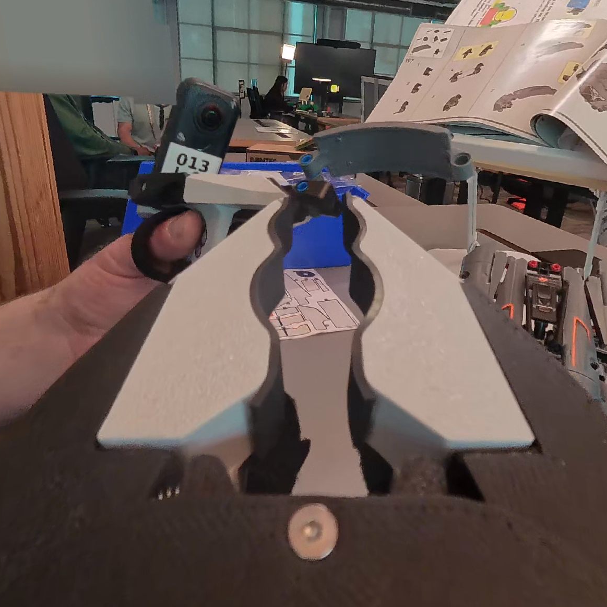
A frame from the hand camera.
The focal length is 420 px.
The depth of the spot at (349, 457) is 11.6 in.
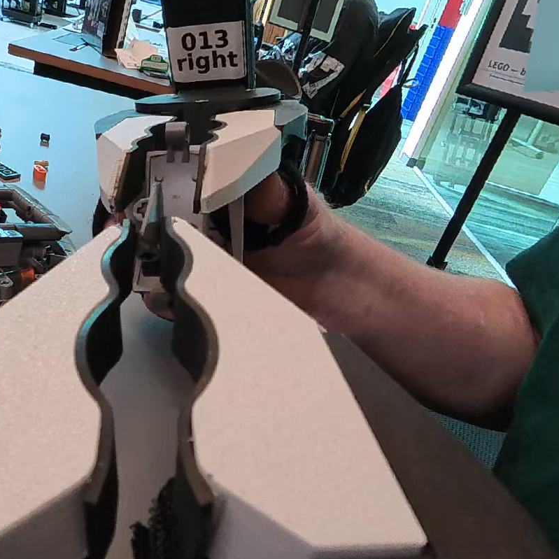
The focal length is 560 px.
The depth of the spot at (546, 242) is 17.1 in.
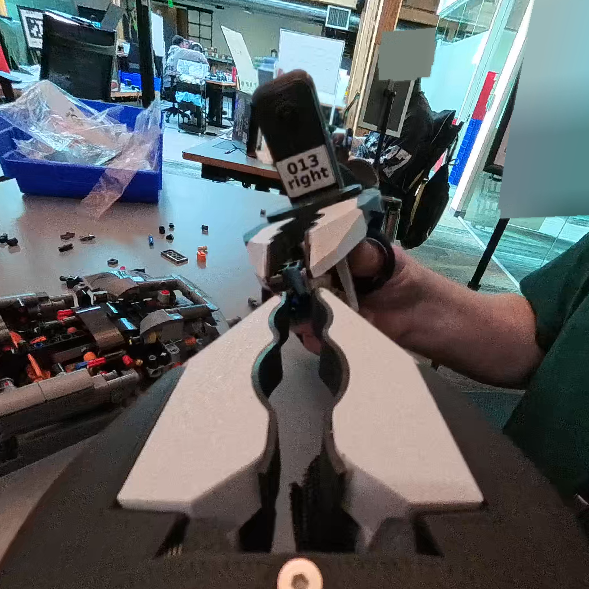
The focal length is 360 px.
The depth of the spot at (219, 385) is 3.4 in.
